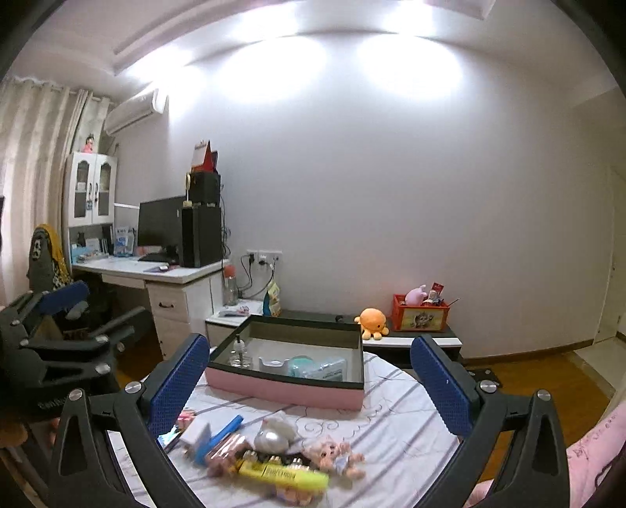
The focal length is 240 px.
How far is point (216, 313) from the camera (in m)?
1.37
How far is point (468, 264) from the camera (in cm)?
132.3
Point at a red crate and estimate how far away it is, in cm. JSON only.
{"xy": [421, 317], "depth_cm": 123.1}
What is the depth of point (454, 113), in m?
1.15
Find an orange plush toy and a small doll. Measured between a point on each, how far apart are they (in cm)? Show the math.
Orange plush toy: pixel (373, 320), depth ≈ 120.5 cm
Small doll: pixel (336, 457), depth ≈ 22.1 cm
Difference across the image ≈ 31.0 cm
Depth difference = 120.5 − 22.1 = 98.4 cm
Straight-line distance = √(difference across the image² + depth difference²) = √(31.0² + 98.4²) = 103.2 cm
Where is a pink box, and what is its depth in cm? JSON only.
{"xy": [289, 387], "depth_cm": 34.8}
